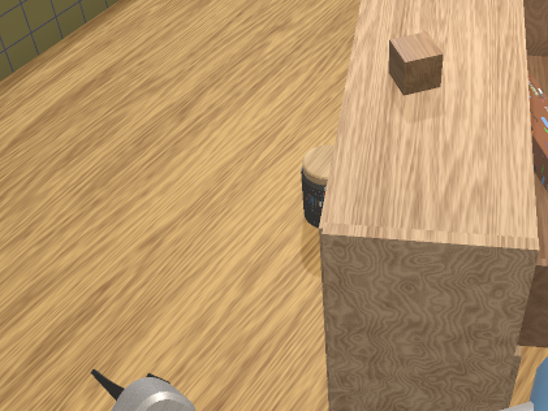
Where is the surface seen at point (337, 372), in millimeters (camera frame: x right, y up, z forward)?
(63, -165, 813)

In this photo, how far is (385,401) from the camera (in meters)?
0.837

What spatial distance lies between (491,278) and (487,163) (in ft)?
0.350

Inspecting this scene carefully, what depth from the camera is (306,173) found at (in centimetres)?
106.9

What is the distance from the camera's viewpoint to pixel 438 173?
0.708 m

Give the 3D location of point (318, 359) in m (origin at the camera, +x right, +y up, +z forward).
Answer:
(0.053, -0.183, 0.983)

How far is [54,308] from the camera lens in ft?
3.511

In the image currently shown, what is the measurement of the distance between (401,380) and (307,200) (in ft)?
1.159

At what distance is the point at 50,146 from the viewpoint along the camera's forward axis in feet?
4.228

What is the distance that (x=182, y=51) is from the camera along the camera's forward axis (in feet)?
4.722

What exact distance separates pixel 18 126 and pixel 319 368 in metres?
0.645

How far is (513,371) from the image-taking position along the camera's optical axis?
2.612 feet

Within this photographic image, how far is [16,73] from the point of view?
56.04 inches
